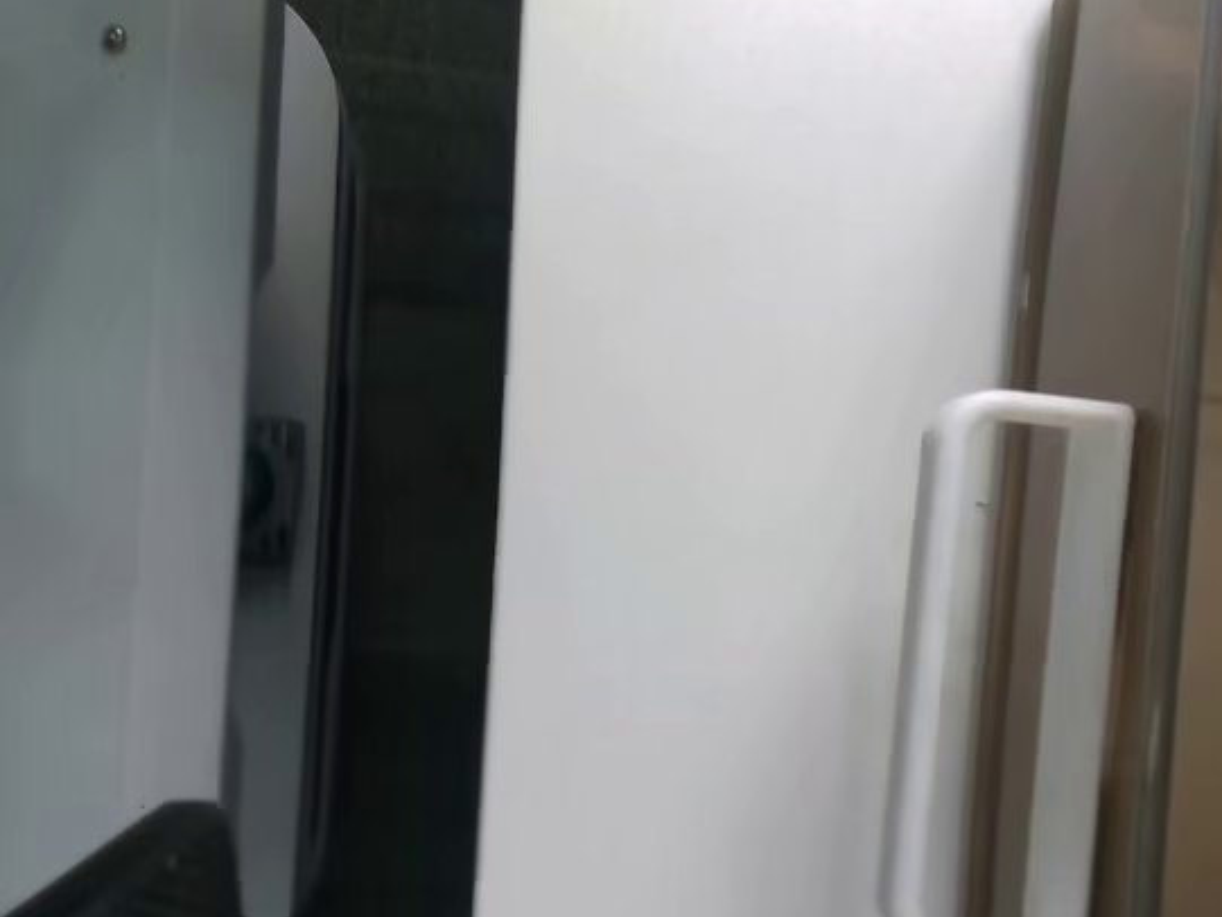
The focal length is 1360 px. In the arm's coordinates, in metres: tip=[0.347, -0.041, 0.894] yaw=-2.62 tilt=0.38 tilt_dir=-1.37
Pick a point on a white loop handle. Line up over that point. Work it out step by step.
White loop handle: at (920, 665)
Going straight down, the gripper lands at: (637, 611)
Gap right in the image ≈ 0.044 m
Gap up in the image ≈ -0.002 m
Image right, in the arm's axes = (cos(yaw), sin(yaw)) = (cos(-2.62), sin(-2.62)) = (-0.867, -0.498)
Image up, in the arm's axes = (-sin(yaw), cos(yaw)) = (0.498, -0.867)
Move = gap right × image right + gap up × image up = 0.044 × (-0.867, -0.498) + (-0.002) × (0.498, -0.867) = (-0.039, -0.020) m
Target = tip + move = (0.347, -0.041) + (-0.039, -0.020) = (0.308, -0.061) m
Length of the move = √((-0.039)² + (-0.020)²) = 0.044 m
Lined up before moving (within 0.02 m)? 0.044 ≥ 0.02, so no
